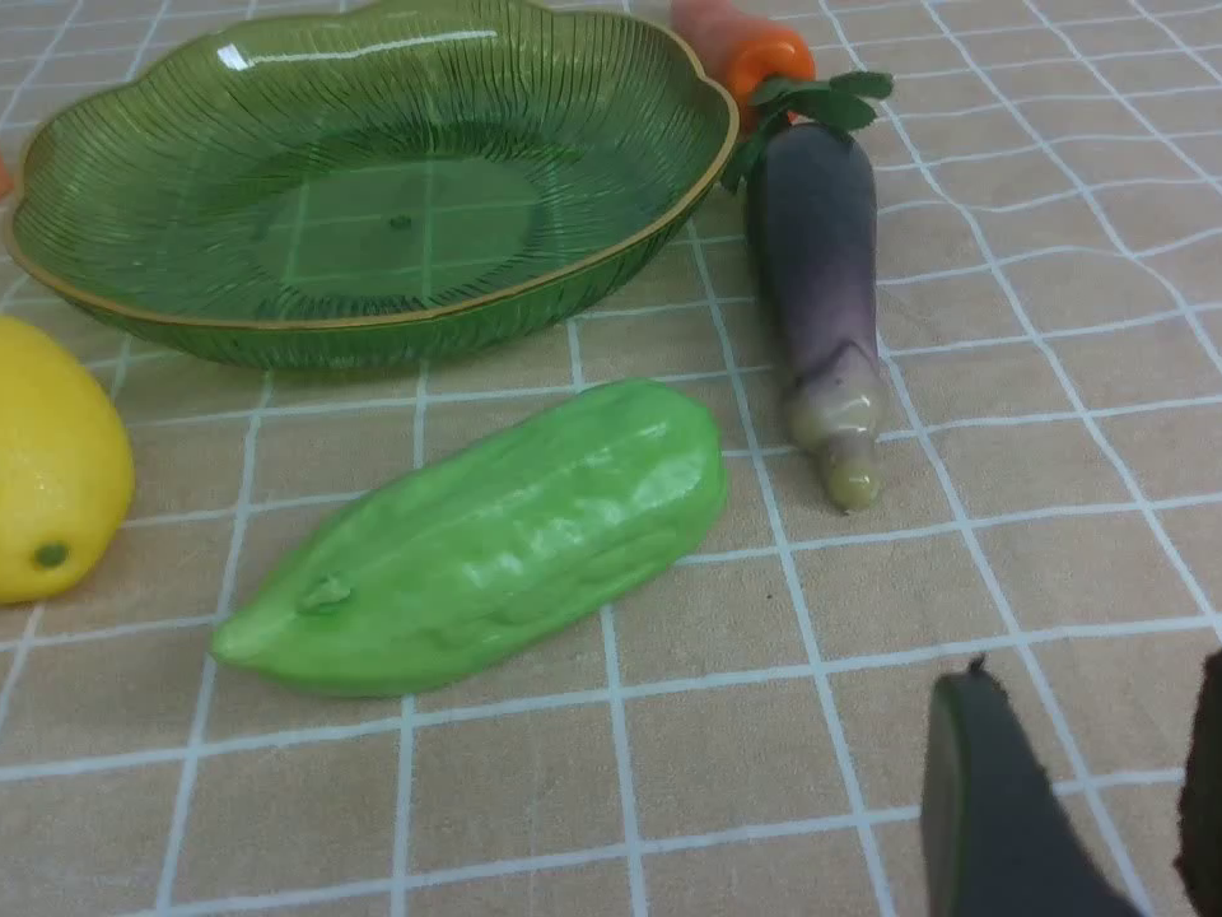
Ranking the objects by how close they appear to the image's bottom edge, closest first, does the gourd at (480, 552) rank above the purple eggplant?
Yes
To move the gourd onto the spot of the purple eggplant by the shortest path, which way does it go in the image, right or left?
Right
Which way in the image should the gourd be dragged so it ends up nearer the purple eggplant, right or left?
Right
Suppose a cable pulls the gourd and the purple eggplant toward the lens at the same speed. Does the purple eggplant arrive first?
No
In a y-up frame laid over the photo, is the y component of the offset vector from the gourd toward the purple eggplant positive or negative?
Positive
